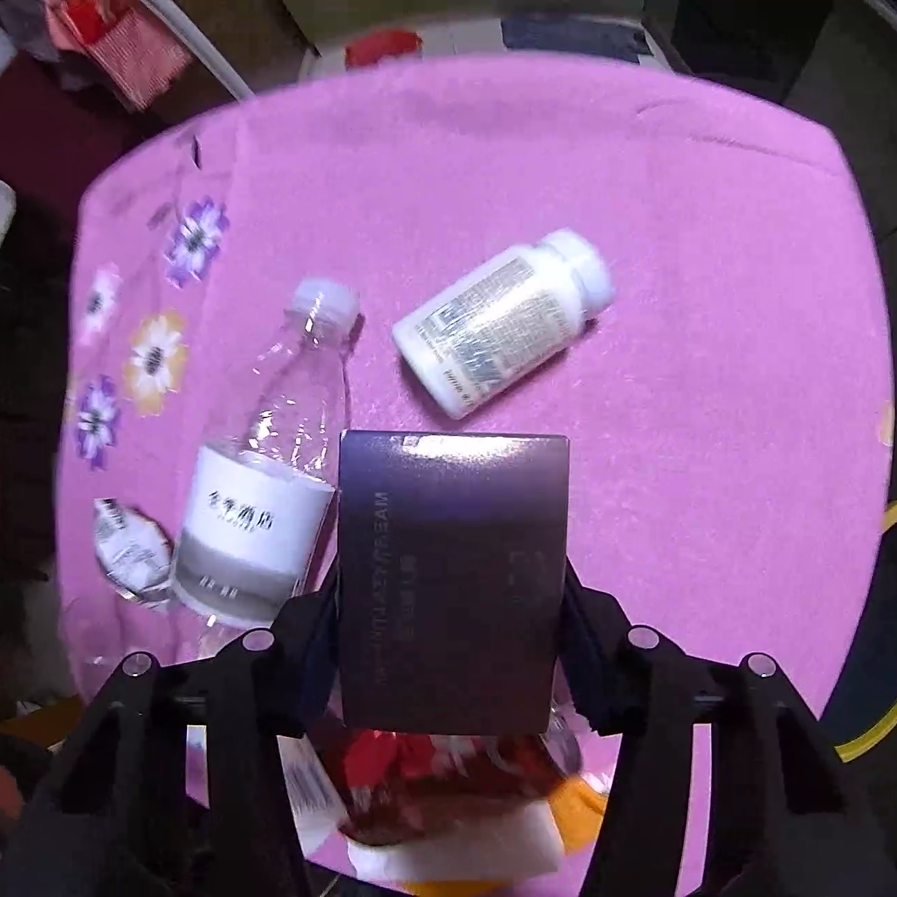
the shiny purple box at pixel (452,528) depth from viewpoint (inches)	4
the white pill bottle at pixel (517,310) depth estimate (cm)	15
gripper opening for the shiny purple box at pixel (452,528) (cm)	5
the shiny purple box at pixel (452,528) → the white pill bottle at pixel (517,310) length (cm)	9
